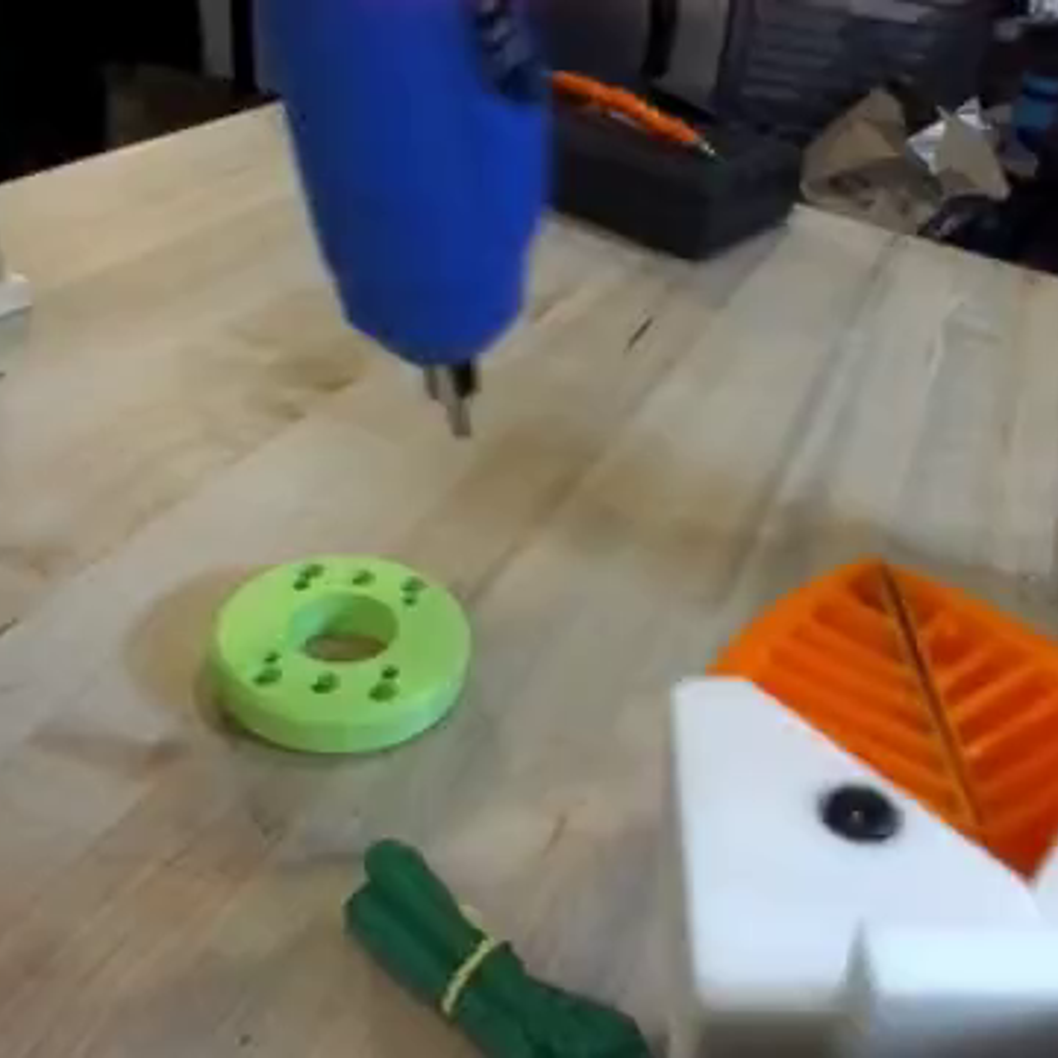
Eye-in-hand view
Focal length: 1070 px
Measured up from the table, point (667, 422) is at 0 cm.
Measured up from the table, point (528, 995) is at 2 cm.
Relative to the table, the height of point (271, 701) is 2 cm.
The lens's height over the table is 29 cm.
